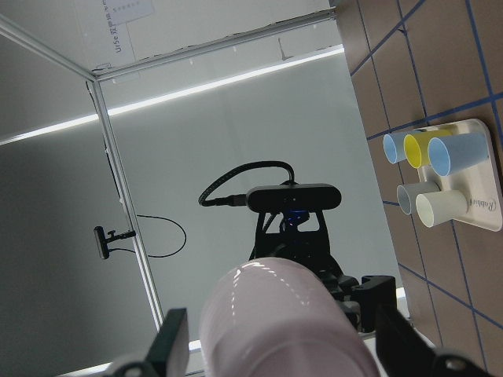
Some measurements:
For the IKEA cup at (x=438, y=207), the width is 6.6 cm.
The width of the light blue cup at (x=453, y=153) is 6.5 cm.
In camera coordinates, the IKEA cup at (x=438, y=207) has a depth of 79.7 cm.
